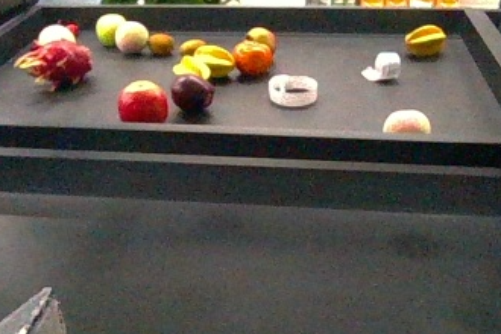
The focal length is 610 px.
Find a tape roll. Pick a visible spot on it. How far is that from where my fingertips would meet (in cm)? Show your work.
Where the fingertips would meet: pixel (294, 303), depth ≈ 10.0 cm
Tape roll: pixel (292, 91), depth ≈ 122.3 cm
Forward = object depth − fingertip depth = 122.3 − 10.0 = 112.3 cm
Right of the fingertips ≈ 8.4 cm
Down from the fingertips ≈ -17.7 cm
Straight-line distance = √(forward² + right² + down²) = √(112.3² + 8.4² + (-17.7)²) = 114.0 cm
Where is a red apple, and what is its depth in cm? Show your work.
Location: (143, 100)
Opposite edges: (119, 101), (167, 101)
Apparent size = 167 − 119 = 48 px
Real size ≈ 8.8 cm
Depth = focal length × real size ÷ apparent size = 610 × 8.8 ÷ 48 = 111.8 cm
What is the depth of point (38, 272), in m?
0.785
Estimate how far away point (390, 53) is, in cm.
131.3
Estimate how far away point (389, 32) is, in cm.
155.4
